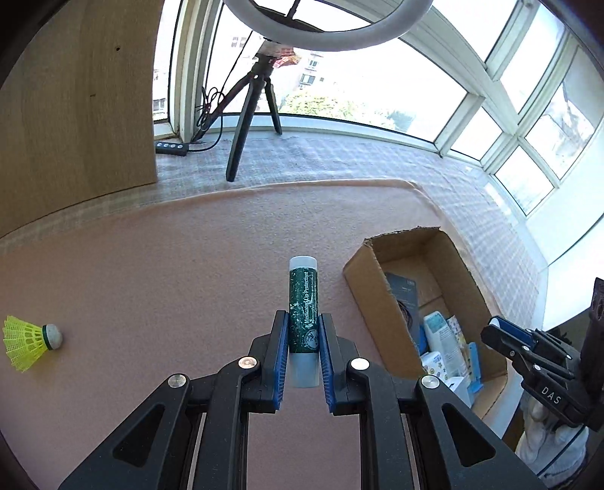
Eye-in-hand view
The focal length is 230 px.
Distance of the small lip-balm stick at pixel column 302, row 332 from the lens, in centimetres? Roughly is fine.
11
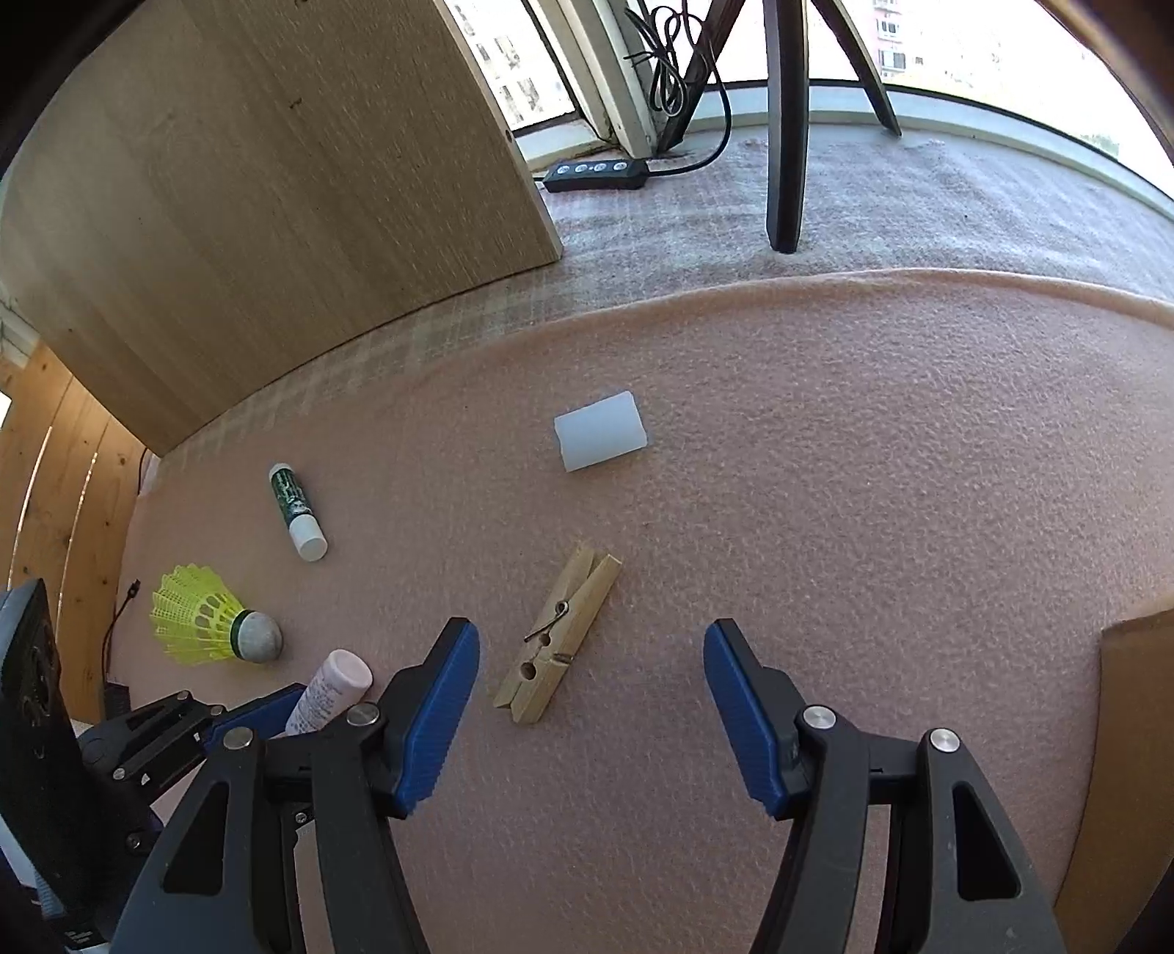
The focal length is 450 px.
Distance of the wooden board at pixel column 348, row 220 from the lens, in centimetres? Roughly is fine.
18
